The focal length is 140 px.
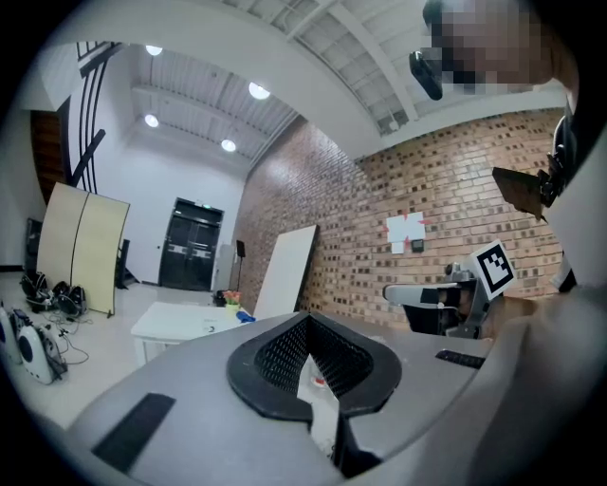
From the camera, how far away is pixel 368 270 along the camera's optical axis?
1.199 meters

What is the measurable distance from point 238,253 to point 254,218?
3.702 feet

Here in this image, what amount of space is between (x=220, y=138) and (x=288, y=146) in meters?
3.943

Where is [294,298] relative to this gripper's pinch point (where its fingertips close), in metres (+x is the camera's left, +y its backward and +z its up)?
(0.140, -1.357, -0.551)

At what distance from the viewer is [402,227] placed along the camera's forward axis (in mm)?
1042

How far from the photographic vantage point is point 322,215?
5.860 feet

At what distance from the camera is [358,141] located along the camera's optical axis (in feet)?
4.167

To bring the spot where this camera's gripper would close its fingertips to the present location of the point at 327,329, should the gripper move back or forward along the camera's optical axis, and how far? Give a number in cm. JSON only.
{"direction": "back", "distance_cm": 2.7}

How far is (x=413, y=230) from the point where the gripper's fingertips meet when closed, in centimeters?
120.1

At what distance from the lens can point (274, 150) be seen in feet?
13.335

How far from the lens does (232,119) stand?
3.775 metres

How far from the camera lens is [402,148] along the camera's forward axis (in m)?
1.113

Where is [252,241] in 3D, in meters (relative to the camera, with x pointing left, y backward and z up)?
(1.378, -3.518, 0.010)

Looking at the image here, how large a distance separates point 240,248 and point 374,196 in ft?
10.099

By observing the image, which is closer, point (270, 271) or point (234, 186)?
point (270, 271)

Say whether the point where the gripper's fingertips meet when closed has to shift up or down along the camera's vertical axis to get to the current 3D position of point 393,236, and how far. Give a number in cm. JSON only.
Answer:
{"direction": "up", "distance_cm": 9.6}

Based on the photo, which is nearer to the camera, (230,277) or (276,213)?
(276,213)

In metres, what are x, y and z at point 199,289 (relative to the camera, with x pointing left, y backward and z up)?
(4.099, -4.591, -1.839)

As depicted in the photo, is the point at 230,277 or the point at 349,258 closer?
the point at 349,258

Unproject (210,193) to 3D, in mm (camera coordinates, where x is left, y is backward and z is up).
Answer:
(3964, -5063, 2003)

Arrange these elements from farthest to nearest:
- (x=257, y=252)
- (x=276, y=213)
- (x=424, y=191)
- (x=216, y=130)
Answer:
1. (x=216, y=130)
2. (x=257, y=252)
3. (x=276, y=213)
4. (x=424, y=191)

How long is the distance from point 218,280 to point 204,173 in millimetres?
4372

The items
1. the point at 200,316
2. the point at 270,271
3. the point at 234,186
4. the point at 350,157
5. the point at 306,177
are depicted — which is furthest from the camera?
the point at 234,186

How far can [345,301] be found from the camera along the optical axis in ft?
4.244

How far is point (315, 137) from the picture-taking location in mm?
2389

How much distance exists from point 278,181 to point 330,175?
170.0cm

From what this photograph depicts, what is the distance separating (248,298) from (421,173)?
11.805 ft
